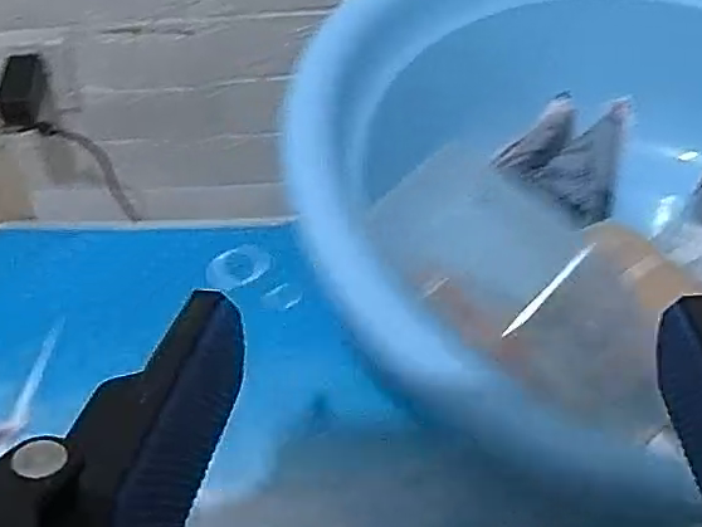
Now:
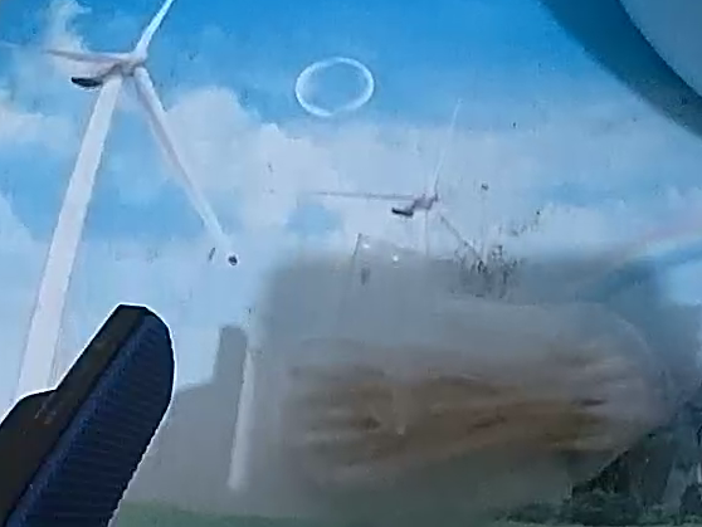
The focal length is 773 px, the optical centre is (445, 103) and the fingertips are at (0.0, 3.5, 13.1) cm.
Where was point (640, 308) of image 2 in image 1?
out of view
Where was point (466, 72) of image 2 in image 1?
[294, 434]
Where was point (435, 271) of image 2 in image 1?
out of view
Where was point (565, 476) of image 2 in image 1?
out of view
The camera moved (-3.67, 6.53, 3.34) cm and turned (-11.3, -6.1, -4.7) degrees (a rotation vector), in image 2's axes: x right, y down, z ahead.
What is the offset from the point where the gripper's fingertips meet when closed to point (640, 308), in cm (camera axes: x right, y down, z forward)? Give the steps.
Same point in image 1: out of view, so can't triangulate
Depth ~ 17.1 cm
Right of the camera ~ 4.5 cm
Down from the camera ~ 4.8 cm
From the fingertips = (right, down, depth) - fingertips = (4.5, 4.8, 17.1) - (0.0, 3.5, 13.1) = (4.5, 1.3, 4.0) cm
Between the fingers? no
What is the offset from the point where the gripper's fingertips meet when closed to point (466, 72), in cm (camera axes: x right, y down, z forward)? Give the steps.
Same point in image 1: (294, 434)
Lens distortion: too large to triangulate
Depth ~ 21.6 cm
Right of the camera = (x - centre x) * depth / focal length = (466 - 445) * 21.6 / 773 = 0.6 cm
Down from the camera = (y - centre y) * depth / focal length = (72 - 103) * 21.6 / 773 = -0.9 cm
From the fingertips = (right, down, depth) - fingertips = (0.6, -0.9, 21.6) - (0.0, 3.5, 13.1) = (0.6, -4.4, 8.5) cm
Between the fingers? no
